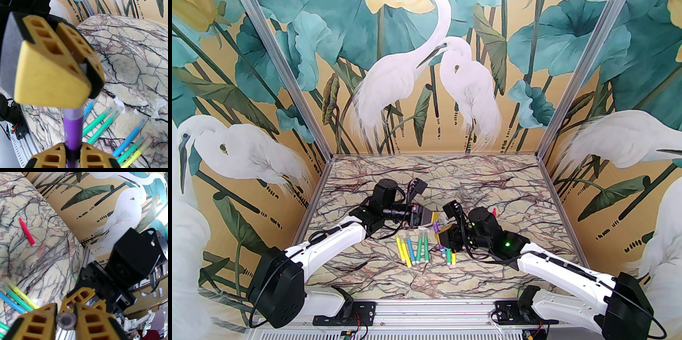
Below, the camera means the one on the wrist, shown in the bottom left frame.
**Question:** Guess how far the pink pen at <27, 232> is from the lens. Give it in m.
**Answer:** 0.334

**Question:** Is the spot at <112, 254> in excess of 0.2 m from the lens?
**Answer:** No

**Question:** How far off is the pink pen at <27, 232> from the spot at <126, 257>, in m?
**Answer:** 0.346

